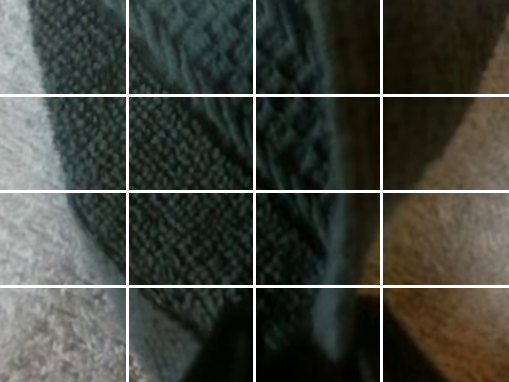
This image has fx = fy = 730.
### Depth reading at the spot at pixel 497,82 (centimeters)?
11.5 centimetres

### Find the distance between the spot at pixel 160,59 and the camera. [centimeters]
10.6 centimetres

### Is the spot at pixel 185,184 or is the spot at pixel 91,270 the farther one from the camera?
the spot at pixel 91,270

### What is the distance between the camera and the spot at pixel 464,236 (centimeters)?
13.1 centimetres

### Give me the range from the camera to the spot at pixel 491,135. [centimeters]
12.5 centimetres

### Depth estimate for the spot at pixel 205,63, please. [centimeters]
10.3 centimetres

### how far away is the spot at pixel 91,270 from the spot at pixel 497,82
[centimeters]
8.9 centimetres

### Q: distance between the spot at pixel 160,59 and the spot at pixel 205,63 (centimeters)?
0.7 centimetres

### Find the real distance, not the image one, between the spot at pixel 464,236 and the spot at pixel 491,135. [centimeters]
1.9 centimetres

